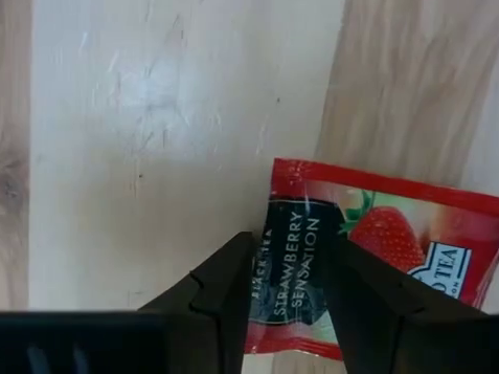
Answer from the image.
[request] Align with the red strawberry sachet at <434, 228>: left or right?
[reply] right
[request] Let me know the depth of the red strawberry sachet at <434, 228>. Answer in mm. Just the number.
[reply] 100
[request] Tell me whether the red strawberry sachet at <434, 228> is above or below the gripper axis in the wrist view, and how far. Answer in mm. Just the number. Use signs: + is down.
[reply] -10
